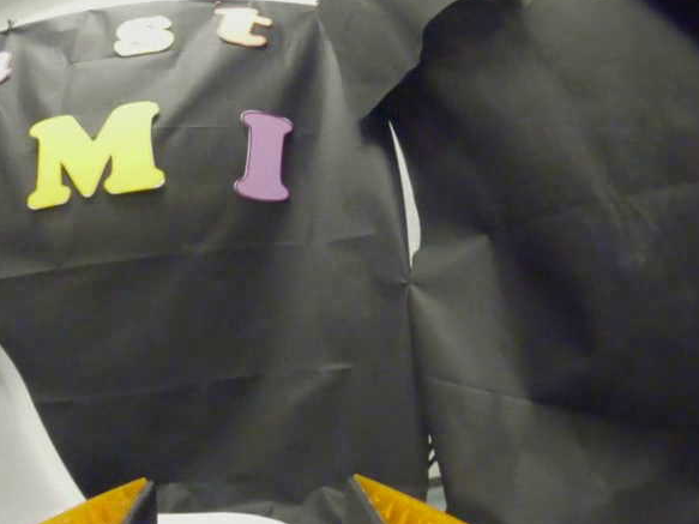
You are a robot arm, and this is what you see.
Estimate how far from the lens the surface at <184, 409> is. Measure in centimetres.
91.0 cm
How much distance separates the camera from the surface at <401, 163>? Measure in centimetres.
103.1 cm
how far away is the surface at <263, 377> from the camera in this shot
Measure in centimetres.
100.5 cm
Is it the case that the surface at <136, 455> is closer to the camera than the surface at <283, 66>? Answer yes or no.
yes
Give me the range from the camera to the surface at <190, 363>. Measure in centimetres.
92.8 cm
